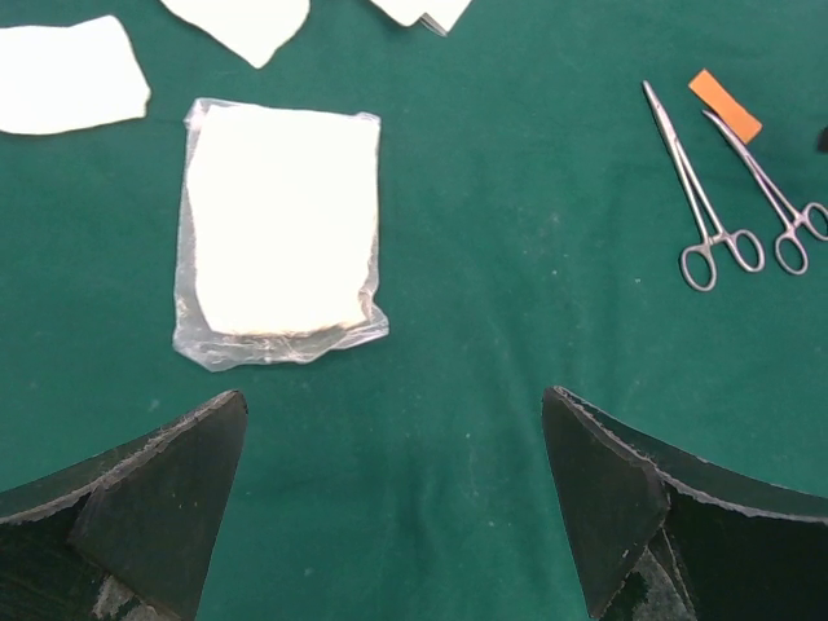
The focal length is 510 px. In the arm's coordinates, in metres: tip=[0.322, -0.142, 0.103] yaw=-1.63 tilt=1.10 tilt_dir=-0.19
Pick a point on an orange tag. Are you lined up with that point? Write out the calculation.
Orange tag: at (705, 87)
Spot straight below the gripper: (353, 413)
Gap right in the picture: about 0.231 m
Gap up in the picture: about 0.221 m
Picture right, in the arm's axes = (cos(yaw), sin(yaw)) = (cos(-1.63), sin(-1.63)) = (-0.059, -0.998)
Picture up, in the arm's axes = (-sin(yaw), cos(yaw)) = (0.998, -0.059)
Move = gap right * picture right + gap up * picture up = 0.231 * (-0.059, -0.998) + 0.221 * (0.998, -0.059) = (0.207, -0.244) m
Target = tip + move = (0.322, -0.142) + (0.207, -0.244) = (0.529, -0.386) m
Distance to move = sqrt(0.207^2 + (-0.244)^2) = 0.320 m
Lined up (within 0.02 m)? 0.320 >= 0.02, so no
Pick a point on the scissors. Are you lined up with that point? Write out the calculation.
Scissors: at (722, 236)
Spot straight below the gripper: (353, 413)
Gap right in the picture: about 0.229 m
Gap up in the picture: about 0.113 m
Picture right, in the arm's axes = (cos(yaw), sin(yaw)) = (cos(-1.63), sin(-1.63)) = (-0.059, -0.998)
Picture up, in the arm's axes = (-sin(yaw), cos(yaw)) = (0.998, -0.059)
Move = gap right * picture right + gap up * picture up = 0.229 * (-0.059, -0.998) + 0.113 * (0.998, -0.059) = (0.099, -0.235) m
Target = tip + move = (0.322, -0.142) + (0.099, -0.235) = (0.421, -0.377) m
Distance to move = sqrt(0.099^2 + (-0.235)^2) = 0.255 m
Lined up (within 0.02 m)? 0.255 >= 0.02, so no
